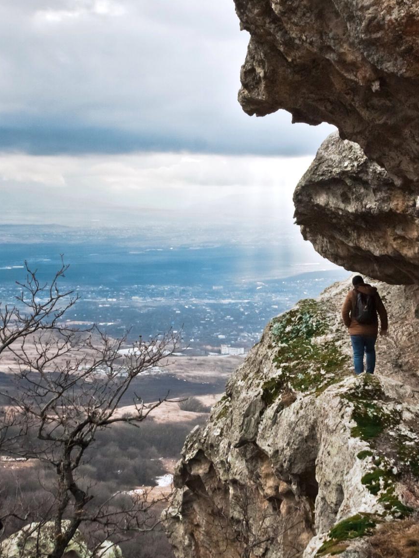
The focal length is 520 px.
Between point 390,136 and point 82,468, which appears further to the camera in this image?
point 82,468

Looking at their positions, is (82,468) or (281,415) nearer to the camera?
(281,415)

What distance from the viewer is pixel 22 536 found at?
17.9 m

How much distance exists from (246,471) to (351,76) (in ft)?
40.2

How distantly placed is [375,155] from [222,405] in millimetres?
12239

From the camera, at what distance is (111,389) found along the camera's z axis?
16527 millimetres

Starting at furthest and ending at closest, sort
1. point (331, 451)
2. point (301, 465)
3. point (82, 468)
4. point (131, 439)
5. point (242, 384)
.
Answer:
point (131, 439) > point (82, 468) > point (242, 384) > point (301, 465) > point (331, 451)

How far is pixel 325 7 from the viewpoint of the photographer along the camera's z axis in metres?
8.71

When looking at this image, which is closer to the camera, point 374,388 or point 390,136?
point 390,136

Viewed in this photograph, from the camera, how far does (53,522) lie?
2081 cm

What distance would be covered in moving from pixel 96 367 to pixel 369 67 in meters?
10.8

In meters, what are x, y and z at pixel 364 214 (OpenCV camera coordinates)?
(4.86, -2.03, 16.09)

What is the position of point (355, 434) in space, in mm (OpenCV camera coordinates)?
(2995, 3170, 10666)

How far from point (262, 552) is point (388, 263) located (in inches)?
404

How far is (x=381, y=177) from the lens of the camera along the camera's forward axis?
49.3 feet

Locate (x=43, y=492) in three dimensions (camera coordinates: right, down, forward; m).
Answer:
(-14.77, 19.01, 48.41)

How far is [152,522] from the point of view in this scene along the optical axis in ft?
149

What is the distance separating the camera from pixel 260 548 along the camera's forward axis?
1581 cm

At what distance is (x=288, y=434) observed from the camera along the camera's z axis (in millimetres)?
14057

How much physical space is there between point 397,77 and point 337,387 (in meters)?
7.69

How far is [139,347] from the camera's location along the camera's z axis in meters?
15.8

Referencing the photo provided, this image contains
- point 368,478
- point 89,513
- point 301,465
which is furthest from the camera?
point 89,513

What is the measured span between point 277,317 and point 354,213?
5774 mm
